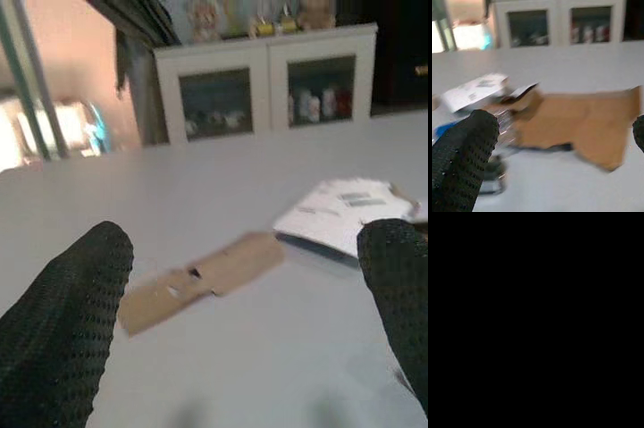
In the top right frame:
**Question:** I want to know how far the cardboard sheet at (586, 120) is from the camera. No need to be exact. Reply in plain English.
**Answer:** 32 centimeters, roughly.

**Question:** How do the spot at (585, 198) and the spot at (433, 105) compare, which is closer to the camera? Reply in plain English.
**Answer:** The spot at (585, 198) is closer.

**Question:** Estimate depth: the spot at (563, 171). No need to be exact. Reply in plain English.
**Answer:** Its depth is about 24 centimeters.

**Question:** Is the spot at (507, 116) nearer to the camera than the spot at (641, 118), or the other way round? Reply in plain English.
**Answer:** It looks like the spot at (641, 118) is nearer.

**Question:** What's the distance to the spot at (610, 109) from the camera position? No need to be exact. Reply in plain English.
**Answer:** About 32 centimeters.

